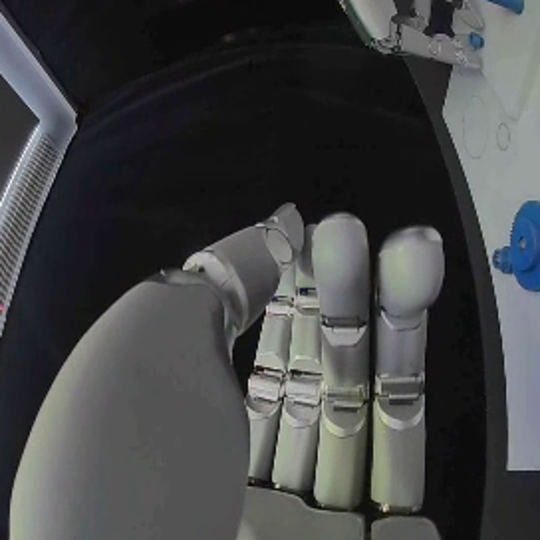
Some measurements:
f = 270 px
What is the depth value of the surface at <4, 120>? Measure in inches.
36.7 inches
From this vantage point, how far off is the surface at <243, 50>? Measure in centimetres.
93.7 centimetres
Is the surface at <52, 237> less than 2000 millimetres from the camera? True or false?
true
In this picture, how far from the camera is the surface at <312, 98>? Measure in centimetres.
70.9 centimetres
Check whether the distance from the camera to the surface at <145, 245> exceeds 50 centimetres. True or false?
true
